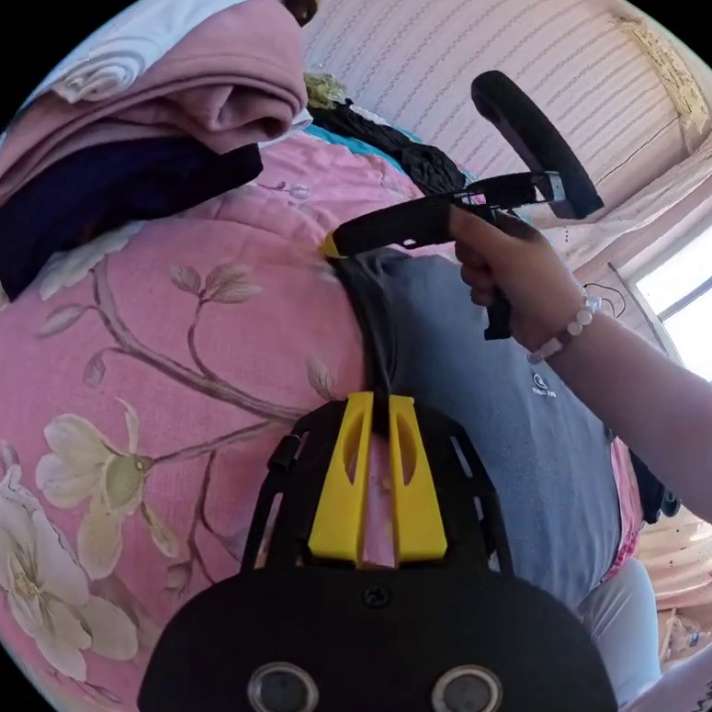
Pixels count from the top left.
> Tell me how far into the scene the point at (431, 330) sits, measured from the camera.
Around 229 millimetres.
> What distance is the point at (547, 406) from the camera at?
Around 282 millimetres.
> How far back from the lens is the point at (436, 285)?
Around 279 millimetres.
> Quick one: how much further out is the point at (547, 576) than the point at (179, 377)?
Around 23 millimetres.
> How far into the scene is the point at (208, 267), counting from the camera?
Around 166 millimetres.
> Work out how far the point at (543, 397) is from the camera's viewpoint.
Around 290 millimetres.
